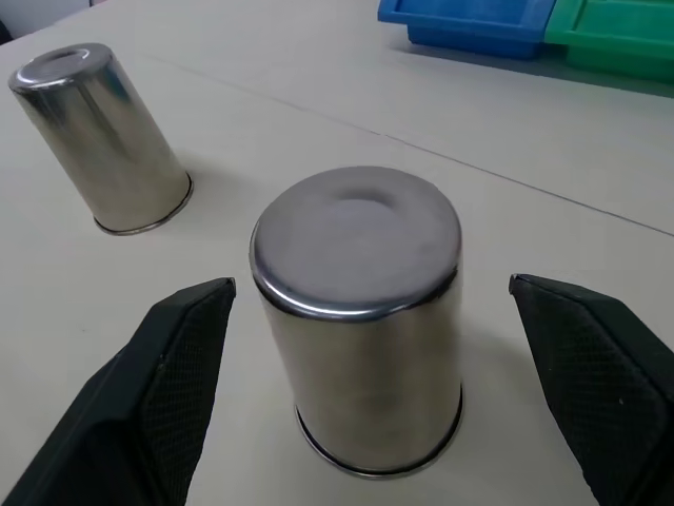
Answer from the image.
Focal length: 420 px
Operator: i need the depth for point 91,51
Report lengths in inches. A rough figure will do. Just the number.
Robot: 8
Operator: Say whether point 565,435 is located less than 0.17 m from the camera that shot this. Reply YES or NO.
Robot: YES
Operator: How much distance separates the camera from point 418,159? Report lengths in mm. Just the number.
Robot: 263
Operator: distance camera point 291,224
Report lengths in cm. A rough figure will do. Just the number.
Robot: 11
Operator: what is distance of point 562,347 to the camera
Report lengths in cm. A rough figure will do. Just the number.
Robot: 8
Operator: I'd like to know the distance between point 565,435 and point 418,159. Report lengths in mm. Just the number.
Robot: 207
